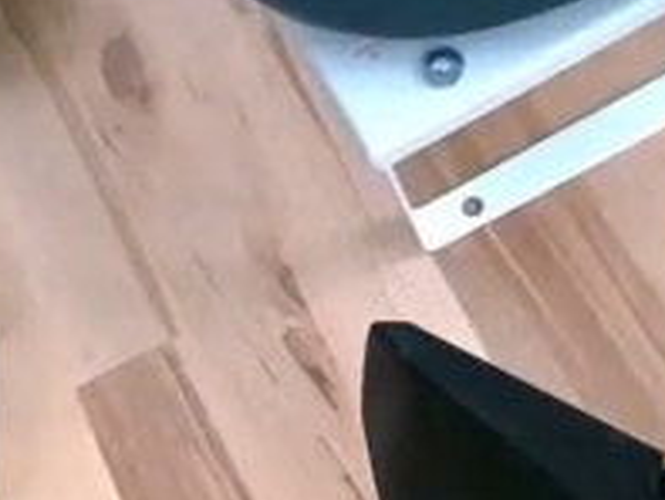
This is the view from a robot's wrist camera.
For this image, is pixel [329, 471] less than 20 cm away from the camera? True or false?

False.

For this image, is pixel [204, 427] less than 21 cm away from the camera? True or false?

False.

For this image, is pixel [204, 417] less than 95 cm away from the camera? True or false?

True.

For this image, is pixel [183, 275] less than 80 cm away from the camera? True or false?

True.

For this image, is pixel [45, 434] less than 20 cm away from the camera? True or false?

False.

